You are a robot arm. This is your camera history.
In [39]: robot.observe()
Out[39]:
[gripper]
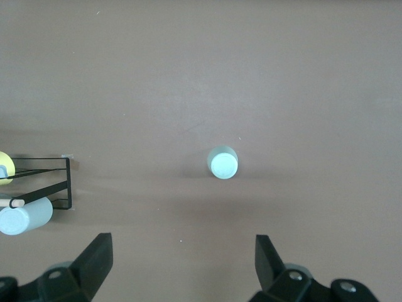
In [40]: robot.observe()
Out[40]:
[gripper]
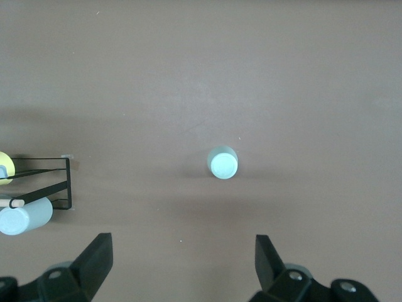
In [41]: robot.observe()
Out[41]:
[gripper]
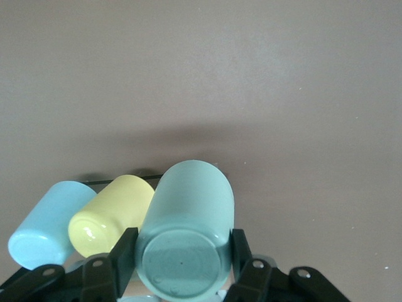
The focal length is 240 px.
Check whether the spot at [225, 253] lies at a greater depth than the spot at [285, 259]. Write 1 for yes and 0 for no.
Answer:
0
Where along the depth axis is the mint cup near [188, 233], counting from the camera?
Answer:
5.2 inches
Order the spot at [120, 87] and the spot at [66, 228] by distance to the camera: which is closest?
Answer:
the spot at [66, 228]
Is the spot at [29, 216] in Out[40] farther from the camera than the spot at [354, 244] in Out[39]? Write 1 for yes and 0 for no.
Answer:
0
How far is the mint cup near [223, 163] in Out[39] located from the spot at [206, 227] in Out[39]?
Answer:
7.9 inches
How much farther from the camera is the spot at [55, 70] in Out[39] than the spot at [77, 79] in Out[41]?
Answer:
9.0 inches
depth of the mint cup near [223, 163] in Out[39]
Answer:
19.9 inches
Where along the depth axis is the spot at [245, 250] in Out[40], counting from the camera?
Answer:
24.1 inches
